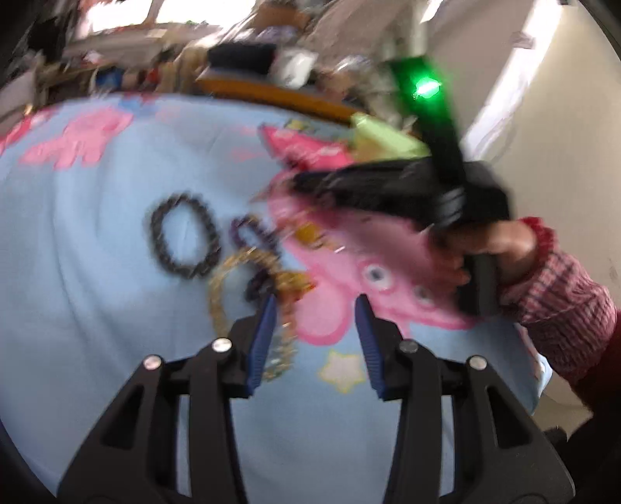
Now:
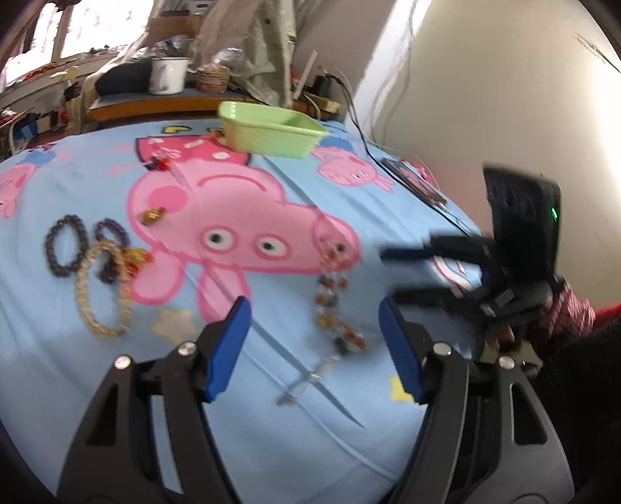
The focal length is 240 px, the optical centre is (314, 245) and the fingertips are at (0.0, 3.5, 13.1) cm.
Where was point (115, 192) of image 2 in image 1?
[246, 182]
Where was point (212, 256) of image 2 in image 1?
[375, 294]
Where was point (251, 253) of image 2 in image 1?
[410, 299]
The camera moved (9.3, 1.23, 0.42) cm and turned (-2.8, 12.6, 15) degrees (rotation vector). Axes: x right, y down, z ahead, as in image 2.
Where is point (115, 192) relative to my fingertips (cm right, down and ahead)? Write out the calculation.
In image 1: (246, 182)
Lens distortion: too large to triangulate
Depth by eye ≈ 18.0 cm
Right of the camera ≈ -20.6 cm
Down from the camera ≈ -5.5 cm
From the fingertips = (right, down, depth) - fingertips = (-20.6, -5.5, 18.0) - (0.0, 3.5, 13.1) = (-20.6, -9.0, 4.9) cm
Between the fingers? no
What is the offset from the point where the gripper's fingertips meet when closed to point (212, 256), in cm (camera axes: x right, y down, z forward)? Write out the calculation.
In image 1: (375, 294)
Lens distortion: too large to triangulate
Depth by eye ≈ 17.3 cm
Right of the camera ≈ -7.9 cm
Down from the camera ≈ 0.9 cm
From the fingertips = (right, down, depth) - fingertips = (-7.9, 0.9, 17.3) - (0.0, 3.5, 13.1) = (-7.9, -2.6, 4.2) cm
Between the fingers? no
